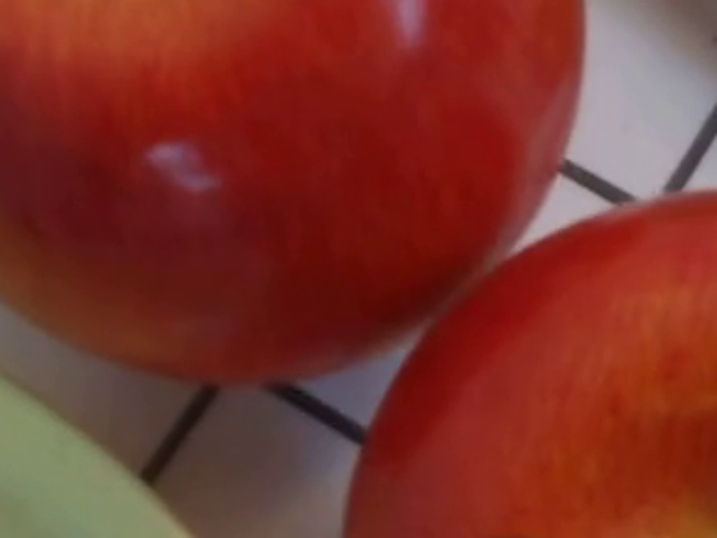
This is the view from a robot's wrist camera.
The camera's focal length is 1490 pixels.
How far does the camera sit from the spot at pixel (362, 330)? Around 6.3 inches
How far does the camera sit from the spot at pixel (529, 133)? Around 6.2 inches
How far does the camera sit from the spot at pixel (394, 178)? Around 5.8 inches
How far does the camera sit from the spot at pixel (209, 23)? Around 5.6 inches
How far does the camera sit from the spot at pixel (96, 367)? Around 8.3 inches
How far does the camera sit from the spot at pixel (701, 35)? Around 8.5 inches
